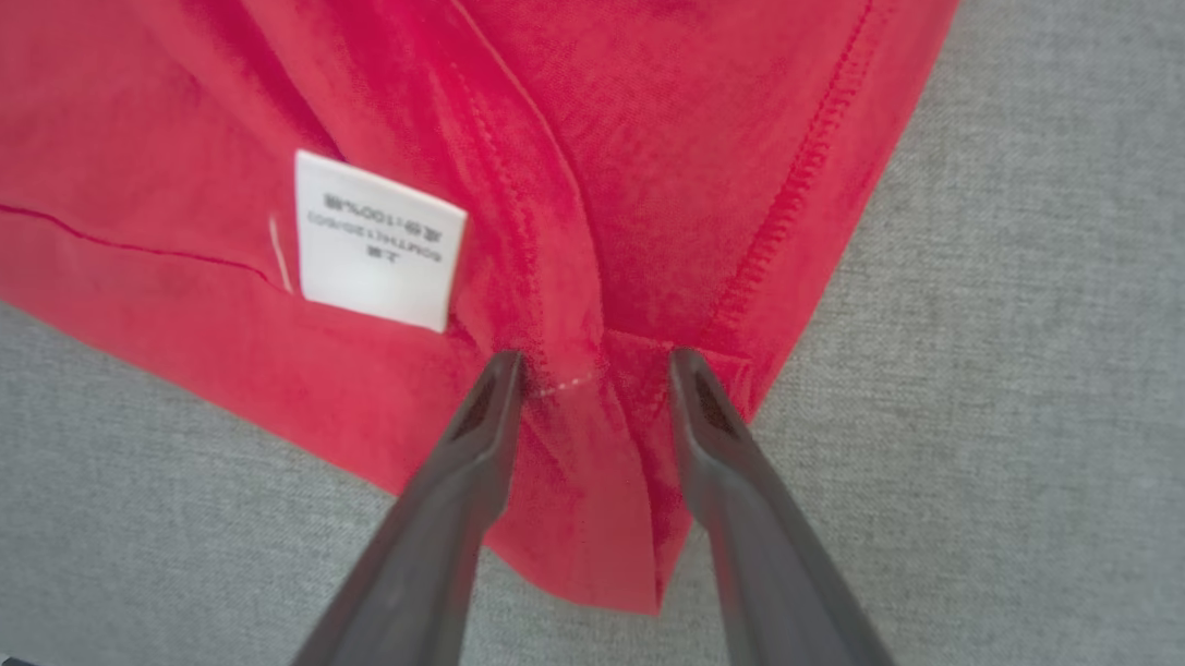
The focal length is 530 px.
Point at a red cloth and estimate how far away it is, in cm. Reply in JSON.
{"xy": [629, 79], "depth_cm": 11.2}
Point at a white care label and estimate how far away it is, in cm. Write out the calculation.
Pixel: (377, 229)
Edges: (298, 223), (454, 261)
Span in pixels = √((454 - 298)² + (261 - 223)²) = 161 px
Real span ≈ 2.8 cm
Depth = focal length · real span / span in pixels = 530 · 2.8 / 161 = 9.2 cm
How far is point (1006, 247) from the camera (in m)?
0.10
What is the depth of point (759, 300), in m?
0.10
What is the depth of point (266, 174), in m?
0.12
